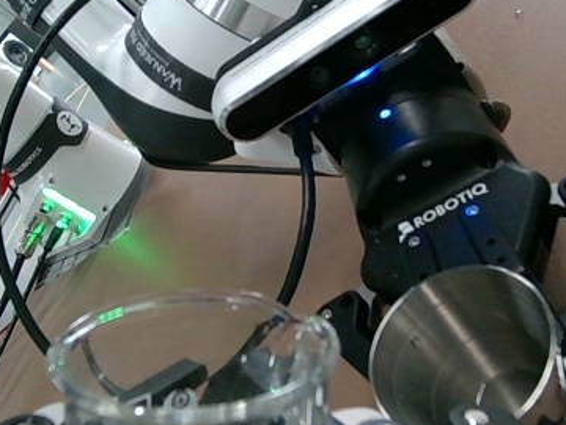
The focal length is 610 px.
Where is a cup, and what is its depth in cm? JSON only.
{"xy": [198, 413], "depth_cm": 9.4}
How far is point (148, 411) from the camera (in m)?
0.10
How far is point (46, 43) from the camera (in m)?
0.32
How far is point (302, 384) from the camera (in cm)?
10.0
